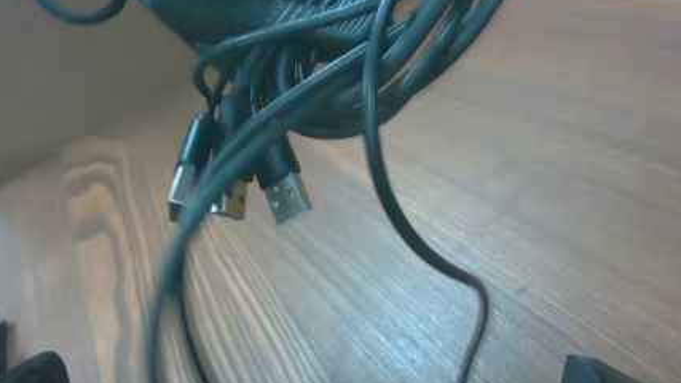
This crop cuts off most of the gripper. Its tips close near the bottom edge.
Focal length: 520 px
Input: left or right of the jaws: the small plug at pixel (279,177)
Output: left
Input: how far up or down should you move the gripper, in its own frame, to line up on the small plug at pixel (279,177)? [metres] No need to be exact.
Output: up 0.01
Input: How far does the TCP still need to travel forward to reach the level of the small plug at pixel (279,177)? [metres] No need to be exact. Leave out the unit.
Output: 0.07
